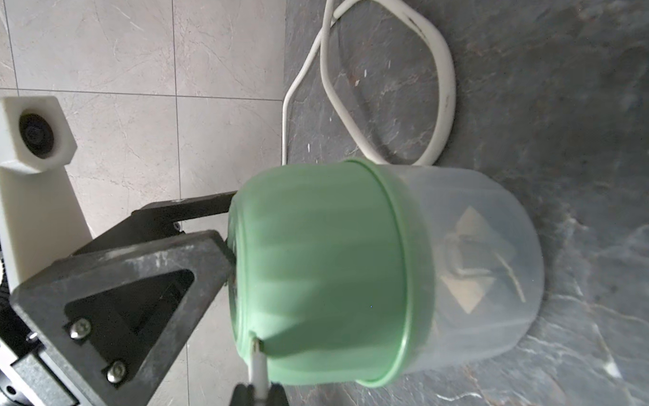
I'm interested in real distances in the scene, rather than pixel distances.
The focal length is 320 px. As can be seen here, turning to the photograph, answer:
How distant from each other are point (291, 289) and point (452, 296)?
0.185 ft

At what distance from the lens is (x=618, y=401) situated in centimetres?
11.3

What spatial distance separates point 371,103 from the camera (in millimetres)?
248

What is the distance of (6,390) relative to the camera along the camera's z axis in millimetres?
138

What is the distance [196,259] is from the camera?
0.127 m

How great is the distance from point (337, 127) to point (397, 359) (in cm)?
22.9

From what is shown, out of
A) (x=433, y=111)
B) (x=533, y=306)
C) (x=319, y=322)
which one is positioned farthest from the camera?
(x=433, y=111)

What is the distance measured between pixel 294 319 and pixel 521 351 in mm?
97

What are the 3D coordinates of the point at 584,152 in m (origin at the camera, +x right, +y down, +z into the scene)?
(0.082, -0.015, 0.122)

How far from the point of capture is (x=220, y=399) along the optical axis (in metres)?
0.695

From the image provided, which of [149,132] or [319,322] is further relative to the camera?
[149,132]

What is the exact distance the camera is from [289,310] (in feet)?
0.328

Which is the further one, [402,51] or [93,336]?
[402,51]

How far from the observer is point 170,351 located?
138mm

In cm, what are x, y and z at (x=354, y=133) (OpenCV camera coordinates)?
(2.1, -5.0, 25.8)

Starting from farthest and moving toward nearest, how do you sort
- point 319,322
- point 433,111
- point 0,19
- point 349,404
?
point 0,19 > point 349,404 > point 433,111 > point 319,322

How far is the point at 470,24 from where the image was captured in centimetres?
16.4

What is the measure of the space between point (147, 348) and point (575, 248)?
17.2 cm

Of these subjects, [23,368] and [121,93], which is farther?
[121,93]

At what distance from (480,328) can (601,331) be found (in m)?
0.032

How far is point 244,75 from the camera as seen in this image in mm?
568

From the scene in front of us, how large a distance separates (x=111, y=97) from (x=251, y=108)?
0.795 feet

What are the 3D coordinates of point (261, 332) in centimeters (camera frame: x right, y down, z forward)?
(-2.1, 3.9, 10.0)
